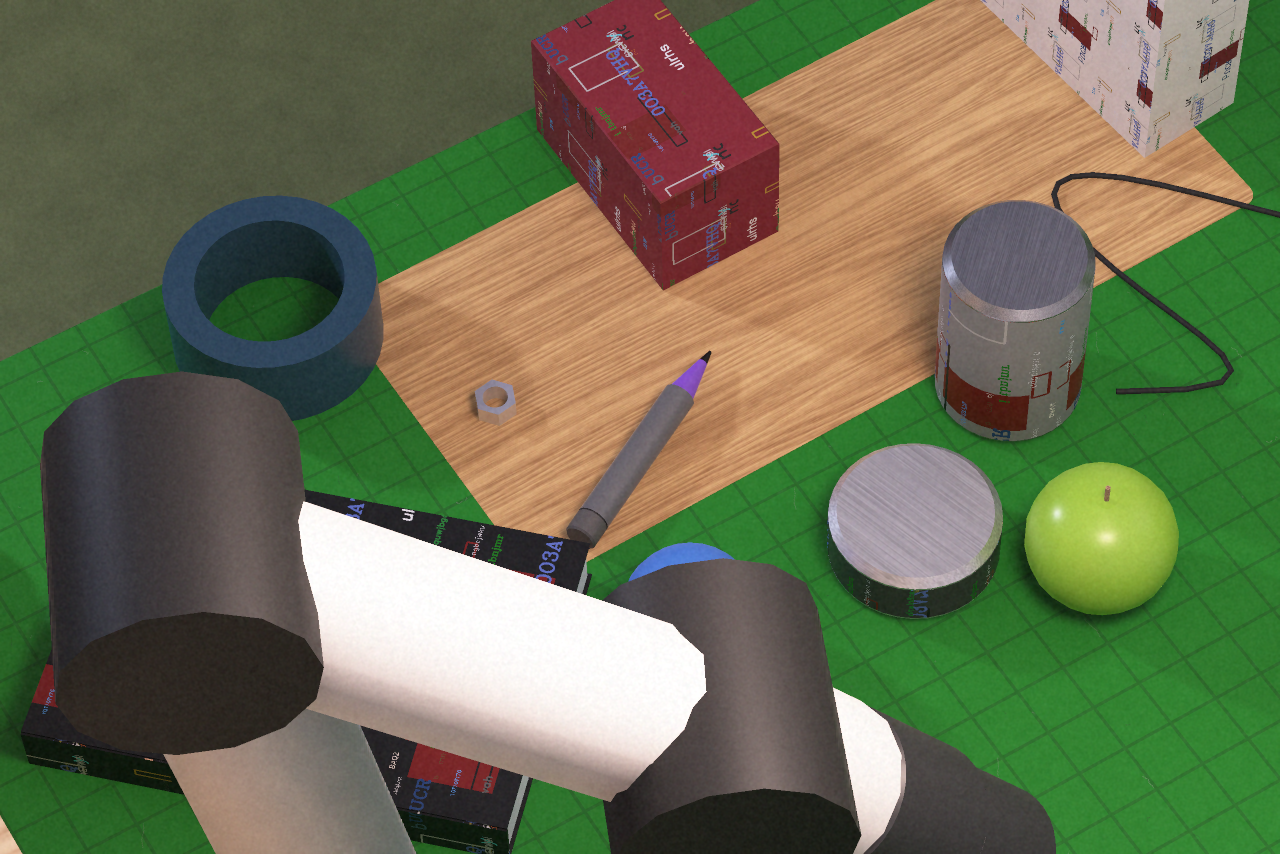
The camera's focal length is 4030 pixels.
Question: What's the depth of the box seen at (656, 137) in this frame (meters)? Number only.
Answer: 2.04

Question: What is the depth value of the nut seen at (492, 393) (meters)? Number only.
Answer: 2.04

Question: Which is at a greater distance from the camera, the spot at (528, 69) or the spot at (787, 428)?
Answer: spot at (528, 69)

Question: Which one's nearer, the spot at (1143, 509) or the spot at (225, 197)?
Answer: spot at (1143, 509)

